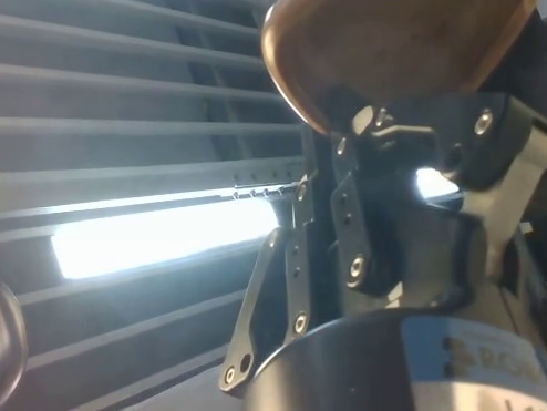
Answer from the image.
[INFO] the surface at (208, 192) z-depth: 2.53 metres
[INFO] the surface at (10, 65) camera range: 2.15 metres
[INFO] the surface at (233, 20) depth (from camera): 3.51 metres
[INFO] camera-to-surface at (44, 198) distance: 1.96 metres
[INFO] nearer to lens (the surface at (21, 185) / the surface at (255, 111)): The surface at (21, 185)
